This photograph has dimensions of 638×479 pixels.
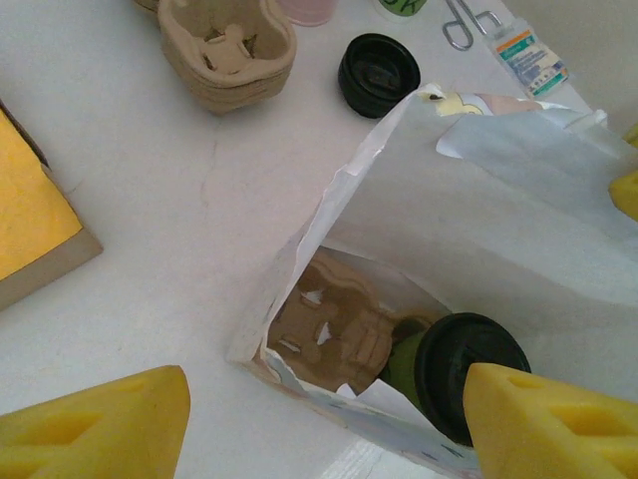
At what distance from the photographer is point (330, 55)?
1.521 feet

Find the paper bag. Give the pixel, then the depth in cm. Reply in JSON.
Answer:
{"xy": [478, 210], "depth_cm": 22.5}

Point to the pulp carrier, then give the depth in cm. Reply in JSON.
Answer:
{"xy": [329, 334], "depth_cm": 35.9}

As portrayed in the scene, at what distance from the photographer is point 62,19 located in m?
0.381

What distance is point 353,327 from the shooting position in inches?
13.46

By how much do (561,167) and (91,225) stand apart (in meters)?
0.344

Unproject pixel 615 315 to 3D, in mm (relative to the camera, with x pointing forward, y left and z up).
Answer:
(243, -186, -48)

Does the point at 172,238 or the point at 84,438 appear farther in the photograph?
the point at 172,238

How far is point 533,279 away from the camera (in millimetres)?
258

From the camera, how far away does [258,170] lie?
1.292 ft

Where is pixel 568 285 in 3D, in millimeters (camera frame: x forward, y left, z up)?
(248, -159, -30)

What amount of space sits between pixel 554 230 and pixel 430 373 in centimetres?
12.0

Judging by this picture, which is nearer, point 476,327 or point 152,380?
point 152,380

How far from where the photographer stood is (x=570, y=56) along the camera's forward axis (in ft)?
2.036

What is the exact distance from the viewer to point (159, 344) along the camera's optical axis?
1.055 ft

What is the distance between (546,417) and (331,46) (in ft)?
1.577

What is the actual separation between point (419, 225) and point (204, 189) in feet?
0.689

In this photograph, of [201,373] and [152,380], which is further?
[201,373]

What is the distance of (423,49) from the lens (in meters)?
0.512
